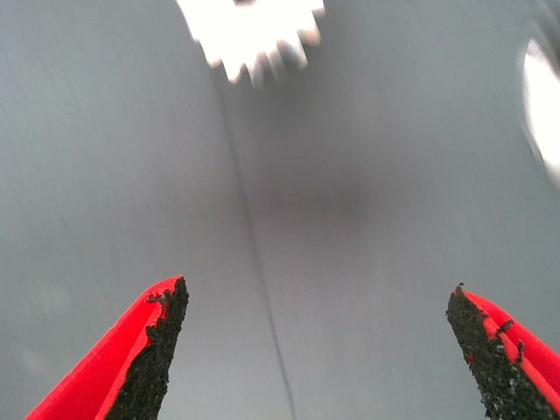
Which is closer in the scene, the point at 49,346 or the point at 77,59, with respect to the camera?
the point at 77,59

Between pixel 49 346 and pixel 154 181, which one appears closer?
pixel 154 181

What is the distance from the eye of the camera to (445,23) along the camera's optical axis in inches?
6.19

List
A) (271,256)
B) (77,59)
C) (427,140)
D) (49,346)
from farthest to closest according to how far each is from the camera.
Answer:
(49,346) → (271,256) → (427,140) → (77,59)

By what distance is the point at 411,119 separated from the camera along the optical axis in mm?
176

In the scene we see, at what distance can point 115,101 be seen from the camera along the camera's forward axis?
0.164 metres

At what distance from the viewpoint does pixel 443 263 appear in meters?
0.218

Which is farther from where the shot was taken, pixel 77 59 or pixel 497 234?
pixel 497 234

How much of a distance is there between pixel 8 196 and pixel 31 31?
0.286ft

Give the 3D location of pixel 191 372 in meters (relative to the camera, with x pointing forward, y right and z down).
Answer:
(0.249, -0.069, 0.116)

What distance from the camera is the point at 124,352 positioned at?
6.8cm

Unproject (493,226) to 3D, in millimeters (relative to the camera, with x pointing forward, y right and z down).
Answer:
(207, 126, 7)

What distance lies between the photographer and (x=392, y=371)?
0.259 metres

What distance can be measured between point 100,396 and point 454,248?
206 mm

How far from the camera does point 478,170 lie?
0.623 ft

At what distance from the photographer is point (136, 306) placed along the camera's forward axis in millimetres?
78

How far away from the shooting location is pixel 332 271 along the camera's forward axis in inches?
8.49

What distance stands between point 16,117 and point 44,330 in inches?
5.51

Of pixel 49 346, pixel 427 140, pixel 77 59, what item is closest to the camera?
pixel 77 59

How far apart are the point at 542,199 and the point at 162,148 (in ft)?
0.716

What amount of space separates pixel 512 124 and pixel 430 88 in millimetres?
51

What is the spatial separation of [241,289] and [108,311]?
89 mm

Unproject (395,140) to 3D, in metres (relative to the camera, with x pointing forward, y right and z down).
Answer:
(0.181, 0.058, -0.039)
